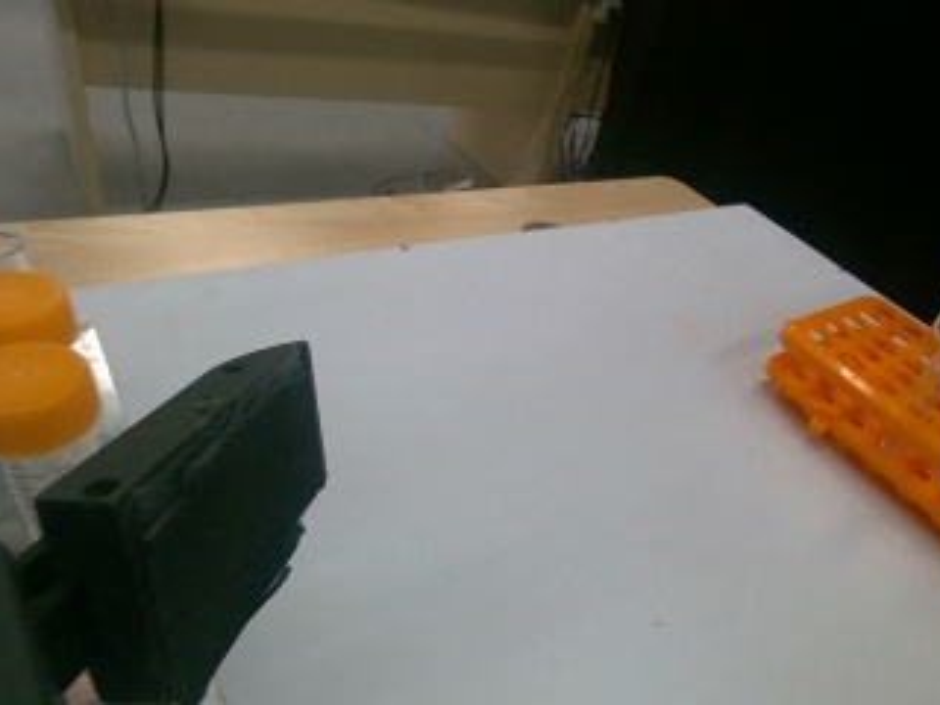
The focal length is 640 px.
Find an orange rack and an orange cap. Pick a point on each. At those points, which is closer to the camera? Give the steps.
Orange rack: at (844, 368), depth ≈ 36.6 cm
Orange cap: at (24, 398), depth ≈ 11.1 cm
Compare the depths: 11.1 < 36.6
Closer: orange cap
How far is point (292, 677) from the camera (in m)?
0.21
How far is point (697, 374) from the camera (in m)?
0.41
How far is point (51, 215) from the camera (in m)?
1.40
